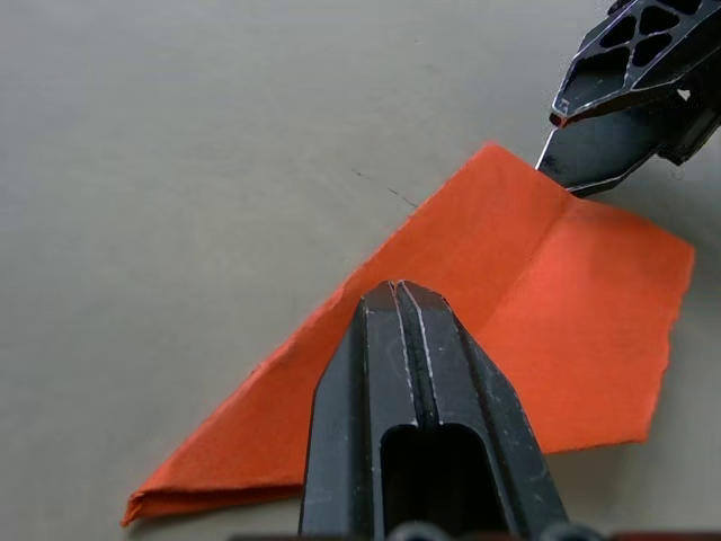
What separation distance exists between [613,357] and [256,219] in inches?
3.70

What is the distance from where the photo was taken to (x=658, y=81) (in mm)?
126

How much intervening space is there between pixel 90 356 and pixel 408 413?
5.8 centimetres

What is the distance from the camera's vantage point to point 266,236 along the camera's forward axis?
10.4 centimetres

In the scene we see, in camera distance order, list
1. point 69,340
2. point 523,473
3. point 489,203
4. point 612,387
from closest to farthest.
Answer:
1. point 523,473
2. point 69,340
3. point 612,387
4. point 489,203

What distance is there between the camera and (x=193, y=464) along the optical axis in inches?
2.88

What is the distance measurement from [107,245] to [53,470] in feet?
0.142

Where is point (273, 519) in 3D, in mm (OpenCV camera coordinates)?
(-15, 42, 74)

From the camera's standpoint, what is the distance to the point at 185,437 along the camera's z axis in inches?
3.02

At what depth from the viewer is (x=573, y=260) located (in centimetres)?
13.1

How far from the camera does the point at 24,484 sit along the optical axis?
0.066 m

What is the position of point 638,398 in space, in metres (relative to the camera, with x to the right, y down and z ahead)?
(0.064, 0.030, 0.101)

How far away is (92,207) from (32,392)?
40 mm

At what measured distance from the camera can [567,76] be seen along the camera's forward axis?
0.474 ft

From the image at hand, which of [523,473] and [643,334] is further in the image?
[643,334]

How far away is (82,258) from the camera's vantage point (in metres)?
0.088

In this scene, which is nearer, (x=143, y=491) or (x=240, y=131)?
(x=143, y=491)

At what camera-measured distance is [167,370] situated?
0.081 metres

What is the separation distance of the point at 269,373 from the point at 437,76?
0.129 meters

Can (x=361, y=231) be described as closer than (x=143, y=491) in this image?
No

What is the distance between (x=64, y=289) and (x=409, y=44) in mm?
143

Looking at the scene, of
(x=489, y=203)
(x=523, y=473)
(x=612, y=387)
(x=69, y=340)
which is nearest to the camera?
(x=523, y=473)

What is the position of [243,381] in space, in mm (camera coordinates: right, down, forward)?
(-22, 21, 84)
